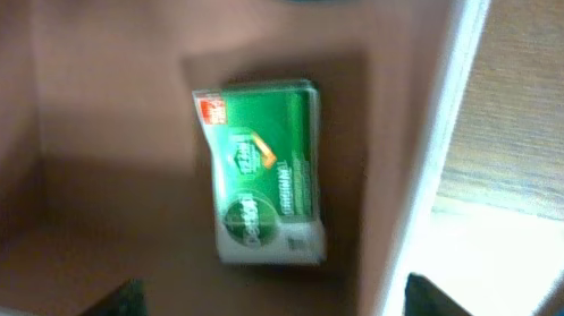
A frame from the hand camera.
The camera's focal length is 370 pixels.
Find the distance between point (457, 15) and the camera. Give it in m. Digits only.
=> 0.095
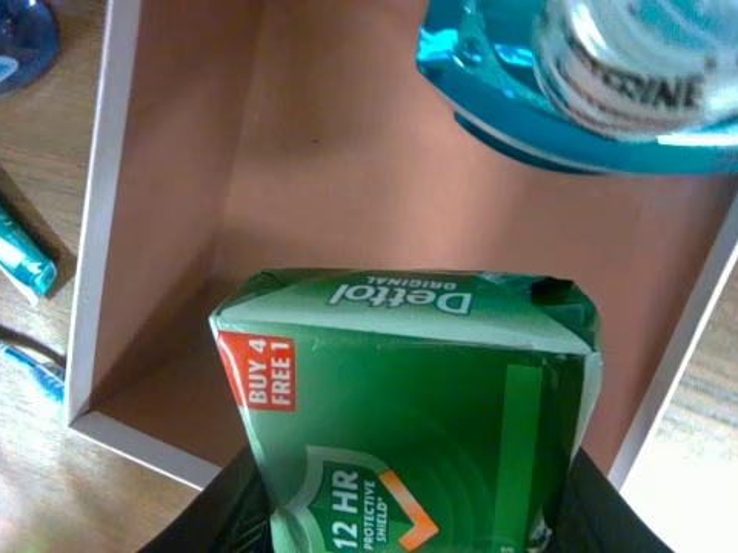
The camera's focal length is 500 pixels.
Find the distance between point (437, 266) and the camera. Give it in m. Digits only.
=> 0.238
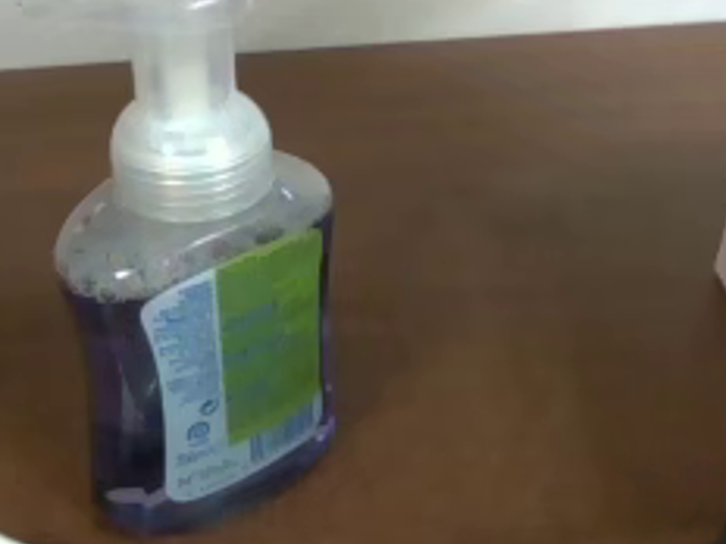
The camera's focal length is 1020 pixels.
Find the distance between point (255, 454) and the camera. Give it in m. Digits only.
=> 0.304
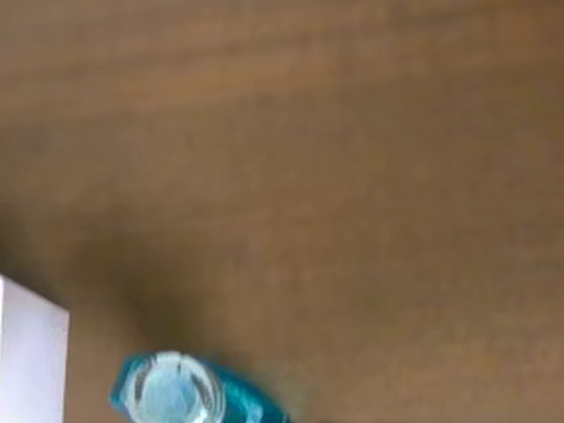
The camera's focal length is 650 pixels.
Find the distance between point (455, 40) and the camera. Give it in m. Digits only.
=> 0.469
